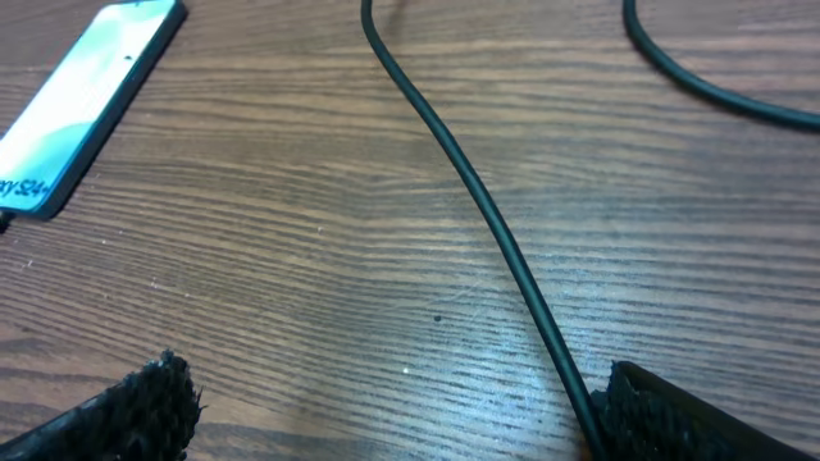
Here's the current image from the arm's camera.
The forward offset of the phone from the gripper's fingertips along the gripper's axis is 15.2 cm.
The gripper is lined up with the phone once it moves 19.3 cm to the left and 2.2 cm up.
